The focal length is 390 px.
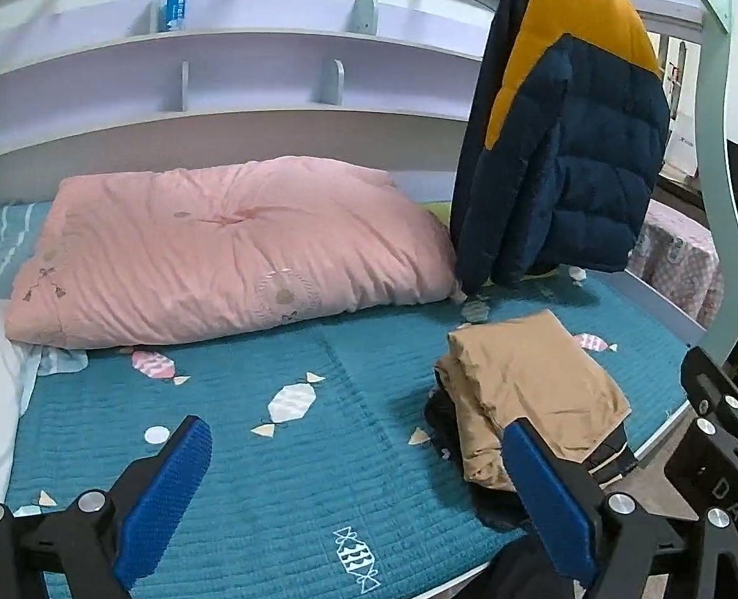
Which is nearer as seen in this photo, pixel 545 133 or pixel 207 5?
pixel 545 133

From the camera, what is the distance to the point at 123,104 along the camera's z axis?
877 mm

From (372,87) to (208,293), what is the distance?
3.000ft

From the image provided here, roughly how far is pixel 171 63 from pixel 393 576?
4.200 feet

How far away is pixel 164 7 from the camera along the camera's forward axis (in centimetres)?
73.7

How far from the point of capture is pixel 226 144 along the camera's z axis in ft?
3.463

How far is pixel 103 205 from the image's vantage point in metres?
0.692

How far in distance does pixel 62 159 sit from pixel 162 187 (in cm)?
46.2

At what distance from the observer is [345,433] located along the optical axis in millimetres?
602

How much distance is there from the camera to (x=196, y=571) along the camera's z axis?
1.217 ft

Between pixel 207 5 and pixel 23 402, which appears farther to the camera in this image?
pixel 207 5

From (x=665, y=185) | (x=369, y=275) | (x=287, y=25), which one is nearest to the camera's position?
(x=369, y=275)

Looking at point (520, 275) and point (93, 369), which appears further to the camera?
point (520, 275)

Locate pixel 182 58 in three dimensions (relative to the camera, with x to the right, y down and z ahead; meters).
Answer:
(-0.524, -0.699, 0.880)

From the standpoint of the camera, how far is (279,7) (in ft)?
3.006

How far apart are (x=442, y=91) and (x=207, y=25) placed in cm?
84.3

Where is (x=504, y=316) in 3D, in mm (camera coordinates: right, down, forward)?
(337, 40, 939)

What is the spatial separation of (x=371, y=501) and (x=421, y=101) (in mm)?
1280

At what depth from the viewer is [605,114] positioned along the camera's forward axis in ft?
2.257

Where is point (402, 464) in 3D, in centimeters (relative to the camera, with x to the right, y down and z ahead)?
(5.2, 25.0, 56.1)

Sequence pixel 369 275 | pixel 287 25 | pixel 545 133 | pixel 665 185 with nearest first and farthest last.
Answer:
1. pixel 545 133
2. pixel 369 275
3. pixel 287 25
4. pixel 665 185

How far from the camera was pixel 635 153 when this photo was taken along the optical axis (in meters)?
0.737

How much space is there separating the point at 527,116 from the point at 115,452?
871 mm
